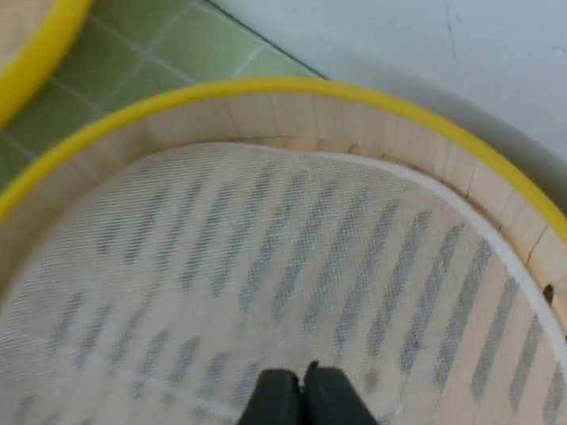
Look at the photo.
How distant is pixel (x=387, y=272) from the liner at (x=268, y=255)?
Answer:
About 0.049m apart.
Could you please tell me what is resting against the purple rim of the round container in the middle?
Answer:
The rim of that round container is actually yellow, not purple.
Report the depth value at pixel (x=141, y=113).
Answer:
The camera is 0.282m from pixel (x=141, y=113).
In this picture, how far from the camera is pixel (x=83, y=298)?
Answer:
Looks like 0.293m.
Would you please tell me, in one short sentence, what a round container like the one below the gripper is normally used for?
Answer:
It is normally used for holding or storing things.
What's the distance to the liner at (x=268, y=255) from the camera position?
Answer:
It's roughly 0.294m from the lens.
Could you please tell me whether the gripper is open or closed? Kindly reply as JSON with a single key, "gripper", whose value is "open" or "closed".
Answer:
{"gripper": "closed"}
